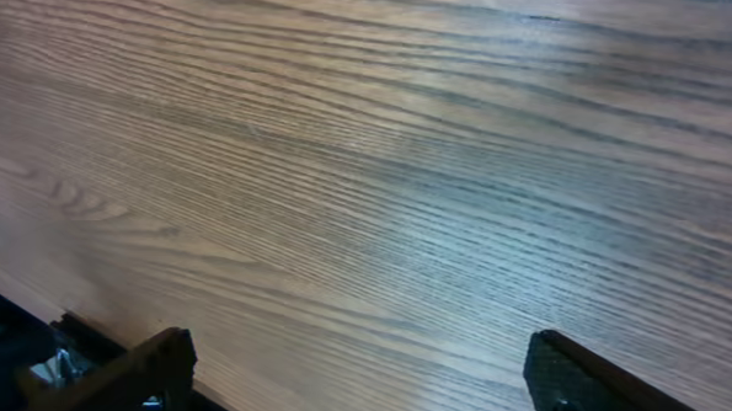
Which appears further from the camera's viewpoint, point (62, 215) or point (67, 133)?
point (62, 215)

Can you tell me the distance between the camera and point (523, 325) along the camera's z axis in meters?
0.184

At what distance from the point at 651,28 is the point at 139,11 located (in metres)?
0.228

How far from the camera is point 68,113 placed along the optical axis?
279 mm

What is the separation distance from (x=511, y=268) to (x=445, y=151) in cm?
5.9

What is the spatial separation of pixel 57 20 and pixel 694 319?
1.185 ft

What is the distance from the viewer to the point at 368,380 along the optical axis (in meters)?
0.257

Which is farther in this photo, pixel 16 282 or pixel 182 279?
pixel 16 282

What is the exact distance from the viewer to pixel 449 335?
0.208 metres

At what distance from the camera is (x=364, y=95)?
17.0cm

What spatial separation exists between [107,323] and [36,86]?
258 millimetres

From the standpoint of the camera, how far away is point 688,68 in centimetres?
11.9

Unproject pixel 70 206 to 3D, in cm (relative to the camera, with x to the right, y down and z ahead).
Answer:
(-25.8, 0.1, 34.2)

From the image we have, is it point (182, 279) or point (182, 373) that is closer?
point (182, 373)

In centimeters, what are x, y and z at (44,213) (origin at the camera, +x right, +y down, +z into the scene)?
(-30.7, 0.8, 37.3)

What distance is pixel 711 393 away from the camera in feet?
0.520

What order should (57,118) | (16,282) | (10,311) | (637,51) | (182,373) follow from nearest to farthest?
1. (182,373)
2. (637,51)
3. (57,118)
4. (16,282)
5. (10,311)

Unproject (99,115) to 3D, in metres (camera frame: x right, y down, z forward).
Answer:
(-0.180, -0.061, 0.263)

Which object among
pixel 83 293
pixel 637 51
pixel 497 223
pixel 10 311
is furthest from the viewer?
pixel 10 311

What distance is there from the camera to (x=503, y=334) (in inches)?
7.55

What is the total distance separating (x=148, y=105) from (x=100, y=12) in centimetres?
5.4

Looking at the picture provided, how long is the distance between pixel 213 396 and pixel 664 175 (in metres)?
0.400

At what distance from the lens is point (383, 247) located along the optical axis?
202 millimetres
